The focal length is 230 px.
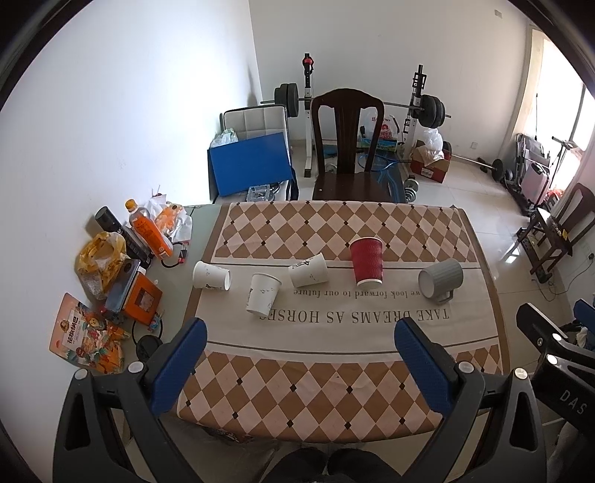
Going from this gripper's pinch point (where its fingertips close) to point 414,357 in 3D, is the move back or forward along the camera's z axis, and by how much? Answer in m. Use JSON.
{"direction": "back", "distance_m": 0.044}

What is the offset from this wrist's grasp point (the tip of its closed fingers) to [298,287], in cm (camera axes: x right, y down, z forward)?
(0.0, 5.1, 43.2)

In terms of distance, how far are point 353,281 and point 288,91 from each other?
1.73 metres

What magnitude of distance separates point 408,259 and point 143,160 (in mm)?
945

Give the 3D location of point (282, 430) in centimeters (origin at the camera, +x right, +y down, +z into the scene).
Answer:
(-3.5, 38.1, 37.9)

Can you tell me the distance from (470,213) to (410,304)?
1804 mm

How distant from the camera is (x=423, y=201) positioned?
1.78 meters

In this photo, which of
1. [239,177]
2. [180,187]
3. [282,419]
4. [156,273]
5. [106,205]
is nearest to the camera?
[282,419]

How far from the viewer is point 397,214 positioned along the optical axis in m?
0.71

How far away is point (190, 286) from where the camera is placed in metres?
0.61

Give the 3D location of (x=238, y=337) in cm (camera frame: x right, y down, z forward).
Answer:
(-14.6, 20.6, 51.5)

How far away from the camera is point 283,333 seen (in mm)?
517

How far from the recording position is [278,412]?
405 mm

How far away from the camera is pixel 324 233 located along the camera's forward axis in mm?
684

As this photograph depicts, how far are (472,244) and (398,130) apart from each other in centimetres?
183.7

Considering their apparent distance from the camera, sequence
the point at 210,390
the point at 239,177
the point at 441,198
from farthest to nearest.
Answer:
the point at 441,198, the point at 239,177, the point at 210,390

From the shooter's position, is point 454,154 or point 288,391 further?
point 454,154

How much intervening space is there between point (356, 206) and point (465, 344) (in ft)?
1.81

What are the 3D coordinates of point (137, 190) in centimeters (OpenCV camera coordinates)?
(-56.3, -21.8, 63.0)

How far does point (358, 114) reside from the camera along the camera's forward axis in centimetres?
112.7

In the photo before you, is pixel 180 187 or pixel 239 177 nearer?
pixel 180 187

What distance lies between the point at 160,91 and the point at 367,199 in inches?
46.63

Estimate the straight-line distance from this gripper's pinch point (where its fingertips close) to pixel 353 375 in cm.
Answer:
41.2

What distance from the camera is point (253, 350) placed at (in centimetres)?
49.4

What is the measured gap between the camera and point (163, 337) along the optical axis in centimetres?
51.6

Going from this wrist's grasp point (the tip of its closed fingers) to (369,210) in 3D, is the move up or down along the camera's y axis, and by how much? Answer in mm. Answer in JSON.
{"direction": "up", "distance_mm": 176}

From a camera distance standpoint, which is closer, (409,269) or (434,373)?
(434,373)
